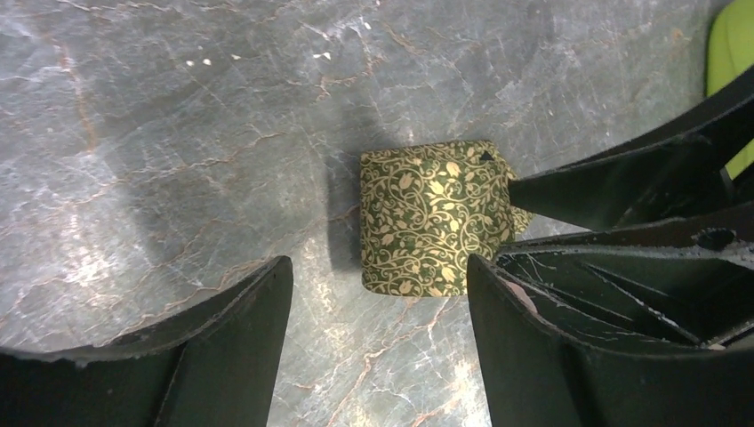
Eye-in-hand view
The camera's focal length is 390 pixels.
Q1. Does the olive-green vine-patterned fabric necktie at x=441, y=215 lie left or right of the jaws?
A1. From what I can see, right.

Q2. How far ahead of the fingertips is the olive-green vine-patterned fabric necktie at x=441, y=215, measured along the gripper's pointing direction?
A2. About 3.4 cm along the axis.

